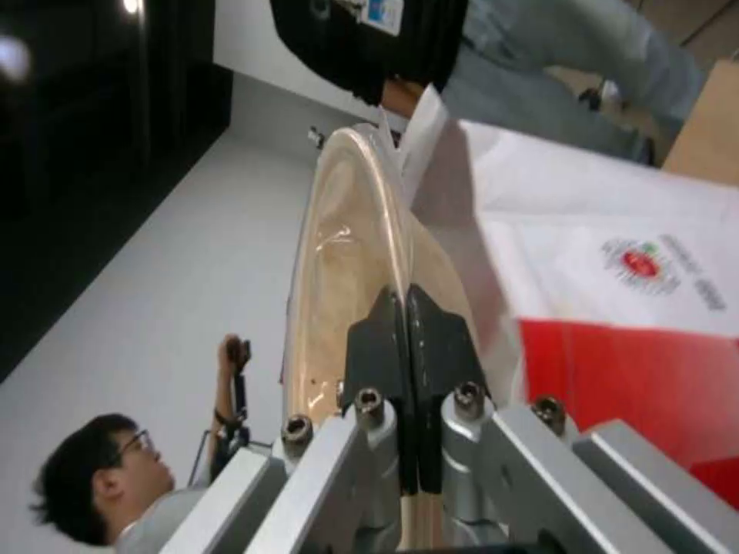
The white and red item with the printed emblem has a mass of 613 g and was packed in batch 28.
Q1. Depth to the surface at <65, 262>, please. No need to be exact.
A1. 10 feet.

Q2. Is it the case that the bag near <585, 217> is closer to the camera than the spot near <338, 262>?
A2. Nope.

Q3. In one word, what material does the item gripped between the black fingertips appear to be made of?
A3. Plastic

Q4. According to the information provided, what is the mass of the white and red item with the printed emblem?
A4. The mass of the item is 613 g.

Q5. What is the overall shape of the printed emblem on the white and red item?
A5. Round

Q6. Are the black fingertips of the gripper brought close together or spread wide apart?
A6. The black fingertips are brought close together.

